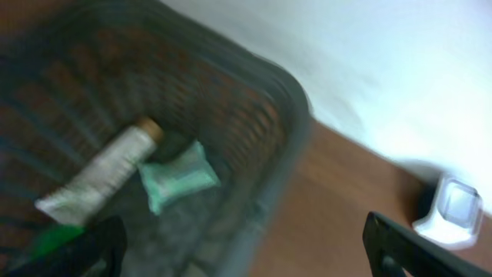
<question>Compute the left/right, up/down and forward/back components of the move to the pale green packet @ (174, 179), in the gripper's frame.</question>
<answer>126 mm left, 184 mm down, 290 mm forward</answer>
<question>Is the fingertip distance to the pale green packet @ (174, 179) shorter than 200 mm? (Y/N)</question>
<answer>N</answer>
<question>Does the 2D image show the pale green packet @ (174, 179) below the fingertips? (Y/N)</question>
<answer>N</answer>
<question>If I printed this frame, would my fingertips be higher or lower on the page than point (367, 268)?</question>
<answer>higher</answer>
